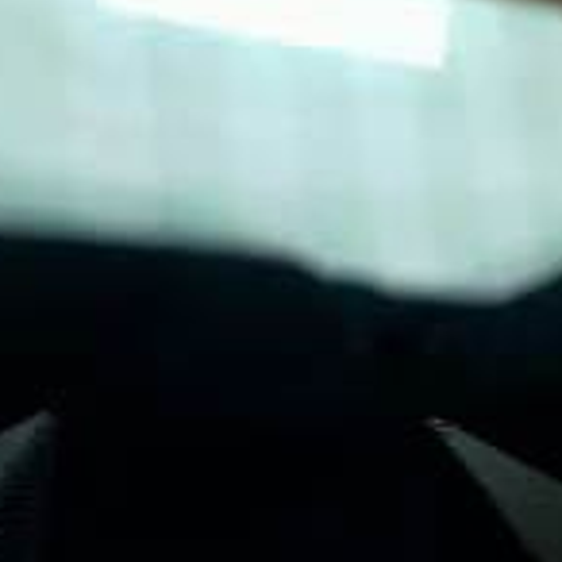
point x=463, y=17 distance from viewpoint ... 0.548 m
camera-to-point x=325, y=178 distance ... 0.465 m
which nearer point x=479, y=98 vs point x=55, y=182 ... point x=55, y=182
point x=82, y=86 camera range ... 0.405 m
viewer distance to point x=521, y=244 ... 0.527 m
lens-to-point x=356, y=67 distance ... 0.495 m
